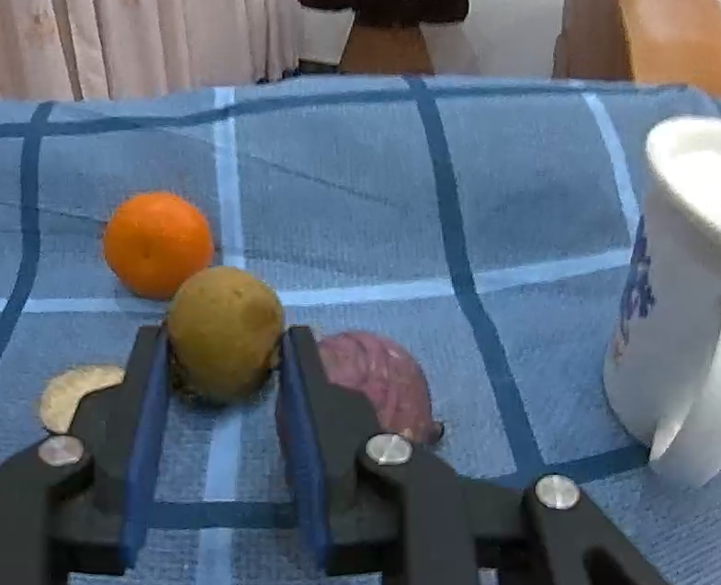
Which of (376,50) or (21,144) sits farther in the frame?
(376,50)

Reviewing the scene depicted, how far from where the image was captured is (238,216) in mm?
260

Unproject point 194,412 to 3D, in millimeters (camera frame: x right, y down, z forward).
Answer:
(-58, 45, 196)

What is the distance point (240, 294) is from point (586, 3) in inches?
61.11

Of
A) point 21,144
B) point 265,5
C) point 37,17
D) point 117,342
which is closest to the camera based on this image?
point 117,342

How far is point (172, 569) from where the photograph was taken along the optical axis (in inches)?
5.85

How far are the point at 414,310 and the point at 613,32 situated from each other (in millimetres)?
1080

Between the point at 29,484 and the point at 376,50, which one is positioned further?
the point at 376,50

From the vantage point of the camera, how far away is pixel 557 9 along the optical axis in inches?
81.34

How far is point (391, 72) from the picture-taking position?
74.84 inches

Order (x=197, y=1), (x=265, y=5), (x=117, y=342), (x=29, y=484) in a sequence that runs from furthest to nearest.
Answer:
(x=265, y=5) > (x=197, y=1) > (x=117, y=342) > (x=29, y=484)

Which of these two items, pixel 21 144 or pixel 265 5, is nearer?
pixel 21 144

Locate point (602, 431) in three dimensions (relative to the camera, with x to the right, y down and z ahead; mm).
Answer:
(95, 55, 200)

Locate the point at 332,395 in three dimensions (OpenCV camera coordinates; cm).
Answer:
(-0.4, 1.8, 9.9)

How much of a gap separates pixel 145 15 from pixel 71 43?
0.32 meters

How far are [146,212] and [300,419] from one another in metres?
0.16

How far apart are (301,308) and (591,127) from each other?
0.19 m

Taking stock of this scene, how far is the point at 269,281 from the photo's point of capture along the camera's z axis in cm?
25.3

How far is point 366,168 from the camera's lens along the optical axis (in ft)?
0.88

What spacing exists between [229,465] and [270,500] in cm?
2.0

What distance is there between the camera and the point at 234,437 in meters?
0.19

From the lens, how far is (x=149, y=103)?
0.28 metres

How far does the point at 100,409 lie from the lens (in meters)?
0.09
